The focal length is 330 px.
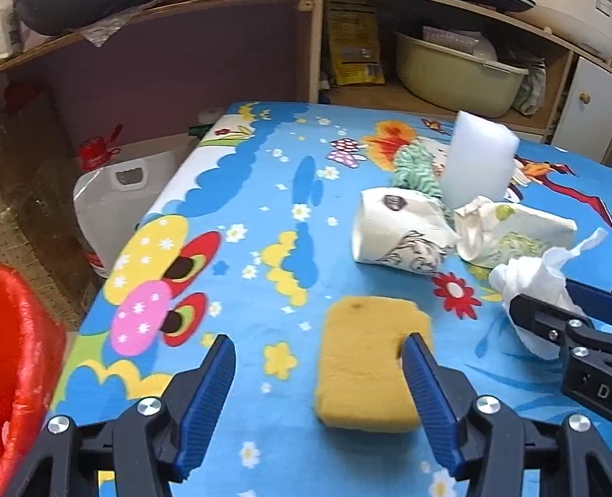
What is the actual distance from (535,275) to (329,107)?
365mm

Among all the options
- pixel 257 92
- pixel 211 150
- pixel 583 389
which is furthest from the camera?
pixel 257 92

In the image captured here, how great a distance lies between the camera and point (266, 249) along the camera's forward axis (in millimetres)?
232

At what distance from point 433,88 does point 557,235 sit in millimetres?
408

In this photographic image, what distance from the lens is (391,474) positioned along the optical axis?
0.127m

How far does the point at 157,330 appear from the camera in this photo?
0.592 ft

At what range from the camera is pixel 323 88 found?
523mm

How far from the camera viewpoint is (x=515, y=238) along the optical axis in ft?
0.679

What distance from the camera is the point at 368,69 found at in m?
0.554

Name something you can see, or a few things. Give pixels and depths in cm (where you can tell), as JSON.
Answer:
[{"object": "crushed paper cup", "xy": [399, 233], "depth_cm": 18.7}, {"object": "basin", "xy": [461, 71], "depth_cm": 44.3}, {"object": "blue cartoon tablecloth", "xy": [267, 206], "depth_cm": 26.6}, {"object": "yellow sponge", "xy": [367, 365], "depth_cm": 13.8}, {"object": "crumpled paper bag", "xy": [510, 233], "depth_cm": 20.4}, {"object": "rice cooker", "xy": [569, 1]}]

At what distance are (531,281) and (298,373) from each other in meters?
0.136

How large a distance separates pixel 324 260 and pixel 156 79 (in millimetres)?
674

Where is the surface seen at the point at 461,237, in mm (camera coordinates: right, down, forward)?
(116, -9, 230)

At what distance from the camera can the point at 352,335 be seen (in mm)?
150

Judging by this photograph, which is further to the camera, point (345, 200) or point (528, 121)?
point (528, 121)

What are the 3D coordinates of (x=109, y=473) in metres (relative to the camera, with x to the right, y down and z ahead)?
(-0.101, 0.112, 0.117)

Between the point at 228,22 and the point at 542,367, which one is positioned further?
the point at 228,22

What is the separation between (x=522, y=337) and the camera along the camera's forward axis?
0.160 metres
